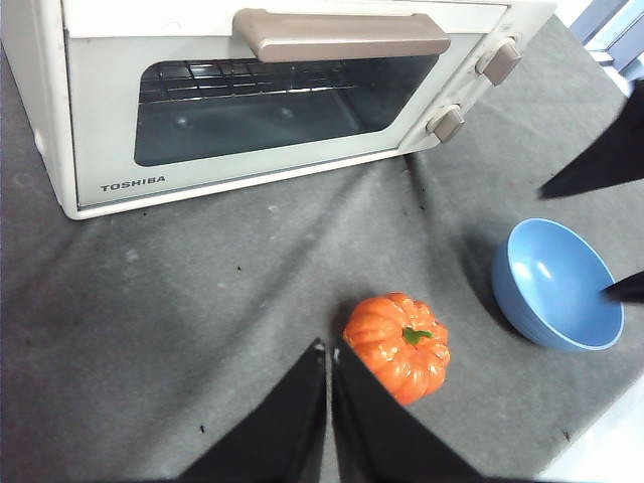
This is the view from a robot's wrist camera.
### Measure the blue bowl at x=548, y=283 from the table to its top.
5.6 cm

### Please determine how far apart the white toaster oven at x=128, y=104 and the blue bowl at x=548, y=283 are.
44.8 cm

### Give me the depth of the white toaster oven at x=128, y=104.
24.9 cm

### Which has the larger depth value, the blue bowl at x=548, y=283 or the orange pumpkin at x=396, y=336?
the blue bowl

